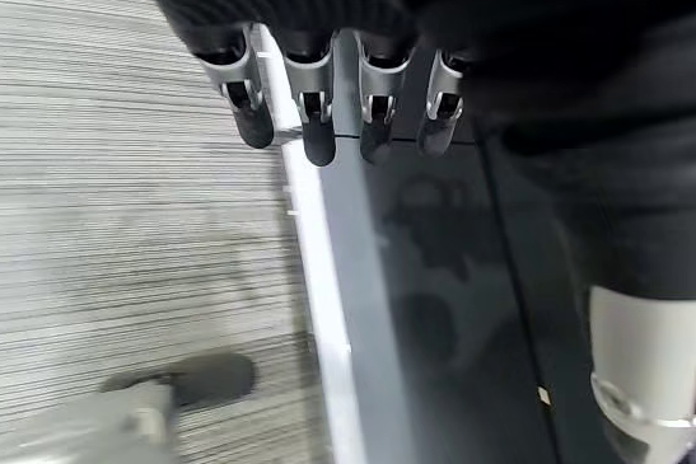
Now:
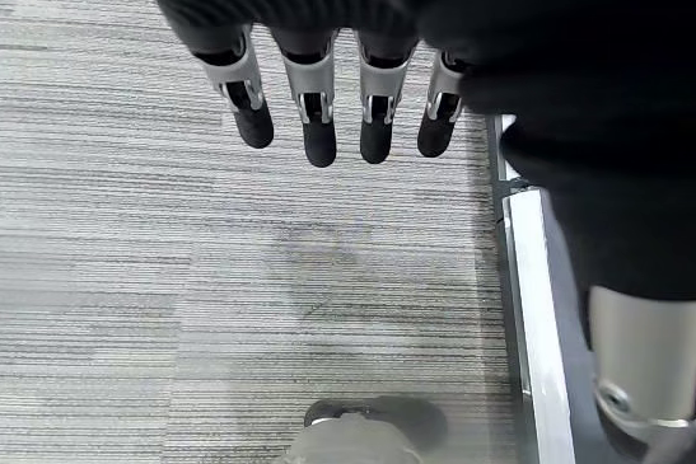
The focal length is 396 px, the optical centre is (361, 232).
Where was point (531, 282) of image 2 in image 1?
[309, 229]
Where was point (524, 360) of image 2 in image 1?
[307, 299]
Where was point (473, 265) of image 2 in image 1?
[273, 216]
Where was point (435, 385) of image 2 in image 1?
[243, 336]
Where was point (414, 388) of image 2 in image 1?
[221, 343]
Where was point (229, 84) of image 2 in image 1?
on the gripper
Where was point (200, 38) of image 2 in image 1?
on the gripper
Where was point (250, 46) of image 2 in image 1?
on the gripper
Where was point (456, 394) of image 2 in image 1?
[264, 340]
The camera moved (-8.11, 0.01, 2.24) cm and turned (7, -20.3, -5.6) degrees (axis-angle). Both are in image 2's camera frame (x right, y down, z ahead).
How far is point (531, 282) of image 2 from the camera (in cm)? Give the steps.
Match in image 1: (309, 229)
Lens distortion: small
Corrected for the turn = (309, 229) rotated by (-7, 20.3, 5.6) degrees = (449, 280)
Parallax in x = 449 - 531 = -82 px
Pixels from centre = 449 - 361 = 88 px
Depth = (focal length * move right - pixels from centre * move ahead) / parallax = (396 * (-8.11) - 88 * 2.24) / (-82) = (-3211.56 - 197.12) / (-82) = -3408.68 / (-82) = 41.6 cm
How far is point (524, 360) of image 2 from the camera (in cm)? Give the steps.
Match in image 1: (307, 299)
Lens distortion: small
Corrected for the turn = (307, 299) rotated by (-7, 20.3, 5.6) degrees = (440, 353)
Parallax in x = 440 - 524 = -84 px
Pixels from centre = 440 - 361 = 79 px
Depth = (focal length * move right - pixels from centre * move ahead) / parallax = (396 * (-8.11) - 79 * 2.24) / (-84) = (-3211.56 - 176.96) / (-84) = -3388.52 / (-84) = 40.3 cm
